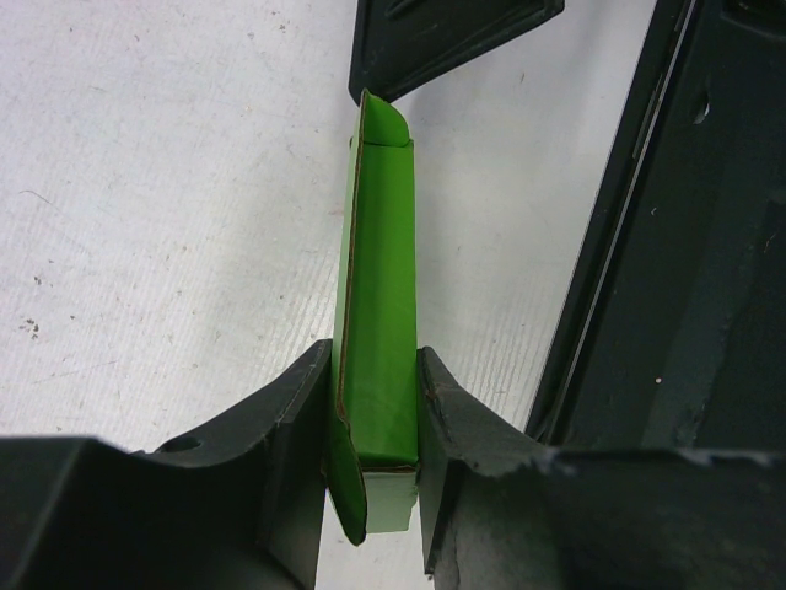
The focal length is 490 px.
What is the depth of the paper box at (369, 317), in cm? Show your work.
Physical size ≈ 2.3 cm
Edges: (336, 316), (415, 320)
Apparent size = √((415 − 336)² + (320 − 316)²) = 79 px
Depth = focal length × physical size ÷ apparent size = 490 × 2.3 ÷ 79 = 14.3 cm
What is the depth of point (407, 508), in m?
0.14
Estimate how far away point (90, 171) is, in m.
0.26
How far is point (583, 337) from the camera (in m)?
0.25
